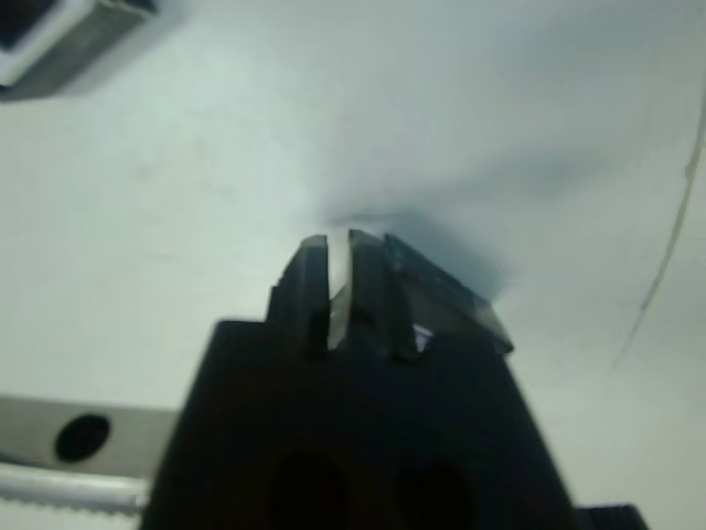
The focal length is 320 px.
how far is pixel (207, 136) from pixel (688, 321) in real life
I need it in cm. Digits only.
20.9

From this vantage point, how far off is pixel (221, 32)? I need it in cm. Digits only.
9.9

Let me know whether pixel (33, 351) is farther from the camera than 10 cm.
Yes

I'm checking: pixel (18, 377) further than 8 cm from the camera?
Yes

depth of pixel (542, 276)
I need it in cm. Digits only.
12.9

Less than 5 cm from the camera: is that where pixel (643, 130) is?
No

